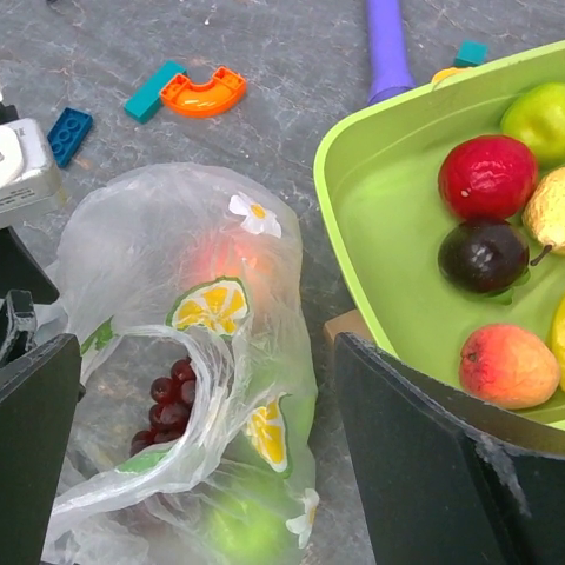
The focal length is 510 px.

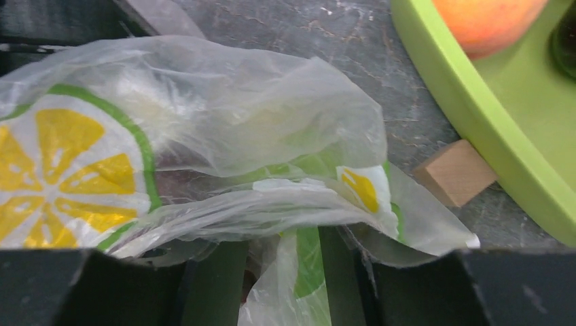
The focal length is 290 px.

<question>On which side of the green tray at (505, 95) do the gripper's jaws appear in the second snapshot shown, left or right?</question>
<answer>left</answer>
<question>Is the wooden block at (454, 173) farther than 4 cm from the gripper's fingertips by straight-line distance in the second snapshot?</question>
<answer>yes</answer>
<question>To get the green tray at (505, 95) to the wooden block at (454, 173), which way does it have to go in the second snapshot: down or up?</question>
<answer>down</answer>
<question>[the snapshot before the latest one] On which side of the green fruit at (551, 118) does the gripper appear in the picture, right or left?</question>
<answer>left</answer>
